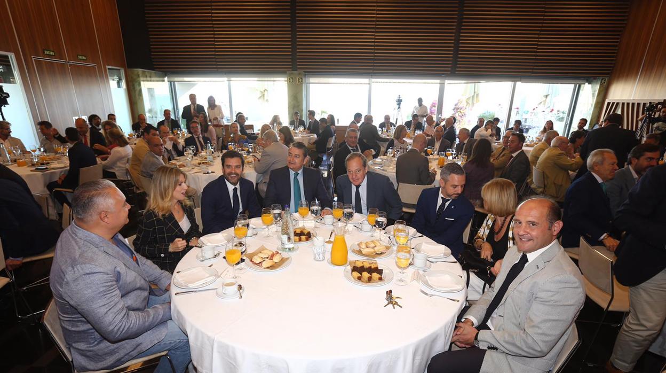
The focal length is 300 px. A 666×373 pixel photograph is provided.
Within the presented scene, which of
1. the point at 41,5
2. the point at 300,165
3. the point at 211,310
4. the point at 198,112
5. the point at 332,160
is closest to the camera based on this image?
the point at 211,310

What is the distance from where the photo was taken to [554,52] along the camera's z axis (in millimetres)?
10133

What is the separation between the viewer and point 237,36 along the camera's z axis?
1080 centimetres

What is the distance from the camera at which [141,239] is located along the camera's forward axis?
8.46 feet

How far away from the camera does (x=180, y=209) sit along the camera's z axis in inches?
110

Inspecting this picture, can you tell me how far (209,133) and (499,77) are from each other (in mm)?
9753

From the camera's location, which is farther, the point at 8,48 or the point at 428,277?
the point at 8,48

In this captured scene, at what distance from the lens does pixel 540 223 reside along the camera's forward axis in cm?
173

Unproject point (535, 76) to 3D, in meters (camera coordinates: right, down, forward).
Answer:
(6.98, -3.78, 10.48)

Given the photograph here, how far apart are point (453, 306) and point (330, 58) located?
1056 cm

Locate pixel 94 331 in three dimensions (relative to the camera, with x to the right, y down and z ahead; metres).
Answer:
(-1.36, 0.83, 1.74)

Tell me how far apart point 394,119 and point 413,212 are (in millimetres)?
8319

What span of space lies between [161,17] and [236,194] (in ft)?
34.5

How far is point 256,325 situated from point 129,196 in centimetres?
440

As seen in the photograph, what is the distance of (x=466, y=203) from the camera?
2.97 metres

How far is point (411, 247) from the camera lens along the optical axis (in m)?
2.36

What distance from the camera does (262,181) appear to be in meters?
5.10

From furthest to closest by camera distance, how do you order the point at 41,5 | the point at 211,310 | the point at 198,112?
the point at 198,112 → the point at 41,5 → the point at 211,310

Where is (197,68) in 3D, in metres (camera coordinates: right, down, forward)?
(-4.94, -4.29, 11.09)

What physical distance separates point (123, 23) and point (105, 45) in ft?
4.75

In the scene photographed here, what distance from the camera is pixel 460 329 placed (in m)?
1.91

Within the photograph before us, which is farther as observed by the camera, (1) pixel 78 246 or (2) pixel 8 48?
(2) pixel 8 48

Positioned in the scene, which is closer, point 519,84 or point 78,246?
point 78,246
